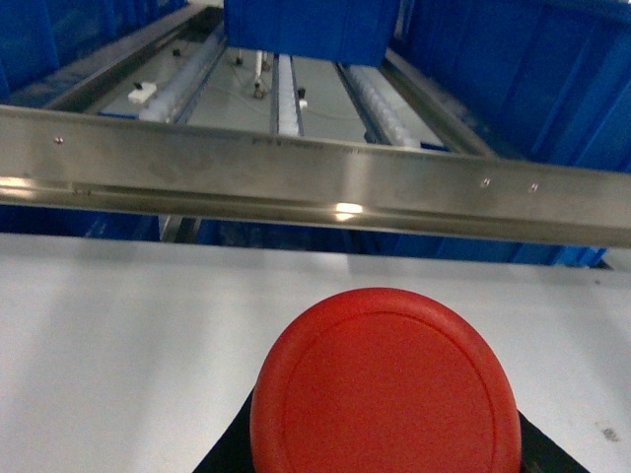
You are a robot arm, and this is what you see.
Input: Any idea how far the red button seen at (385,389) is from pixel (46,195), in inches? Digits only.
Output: 17.0
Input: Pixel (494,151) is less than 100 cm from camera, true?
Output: yes
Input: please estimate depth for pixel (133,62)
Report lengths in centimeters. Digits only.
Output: 57.6
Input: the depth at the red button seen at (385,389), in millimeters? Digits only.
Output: 65
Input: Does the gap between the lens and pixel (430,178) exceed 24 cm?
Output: yes
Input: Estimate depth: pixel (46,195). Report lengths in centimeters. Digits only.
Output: 38.6
